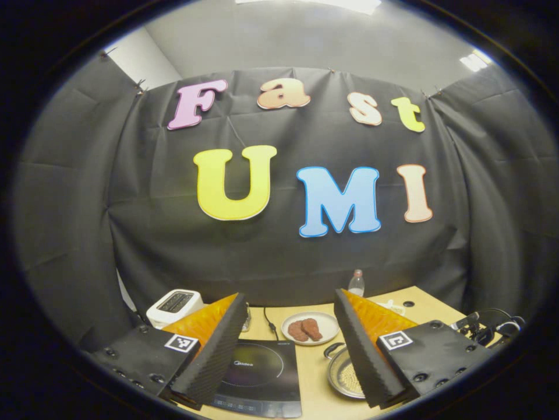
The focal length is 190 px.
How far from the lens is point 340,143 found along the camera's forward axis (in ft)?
2.372

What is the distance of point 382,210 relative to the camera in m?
0.701

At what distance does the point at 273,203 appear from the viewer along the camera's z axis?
0.716 metres

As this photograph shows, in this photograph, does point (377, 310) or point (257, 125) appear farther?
point (257, 125)

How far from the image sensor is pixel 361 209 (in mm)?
702

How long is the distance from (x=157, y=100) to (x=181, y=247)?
1.012 m

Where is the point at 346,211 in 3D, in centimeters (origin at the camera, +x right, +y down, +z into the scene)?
(26.7, 0.6, 70.5)

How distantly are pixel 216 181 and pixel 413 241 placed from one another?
92.5 cm

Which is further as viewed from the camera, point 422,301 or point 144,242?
point 144,242

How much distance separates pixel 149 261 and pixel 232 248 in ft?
1.447

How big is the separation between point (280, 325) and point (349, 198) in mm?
626

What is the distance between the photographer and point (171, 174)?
712mm

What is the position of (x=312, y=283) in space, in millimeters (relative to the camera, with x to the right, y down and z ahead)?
(140, 350, 720)

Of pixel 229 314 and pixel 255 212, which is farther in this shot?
pixel 255 212

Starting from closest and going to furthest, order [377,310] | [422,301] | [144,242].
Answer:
[377,310] < [422,301] < [144,242]

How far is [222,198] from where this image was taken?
716 millimetres

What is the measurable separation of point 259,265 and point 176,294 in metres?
0.367

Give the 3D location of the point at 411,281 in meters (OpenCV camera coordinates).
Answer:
(0.674, 0.415, 0.704)

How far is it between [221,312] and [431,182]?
1.032 metres

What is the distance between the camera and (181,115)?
0.770 meters

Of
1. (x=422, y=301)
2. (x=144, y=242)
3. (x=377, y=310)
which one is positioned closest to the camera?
(x=377, y=310)

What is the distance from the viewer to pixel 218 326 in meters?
0.088

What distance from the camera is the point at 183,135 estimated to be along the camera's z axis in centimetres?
73.2
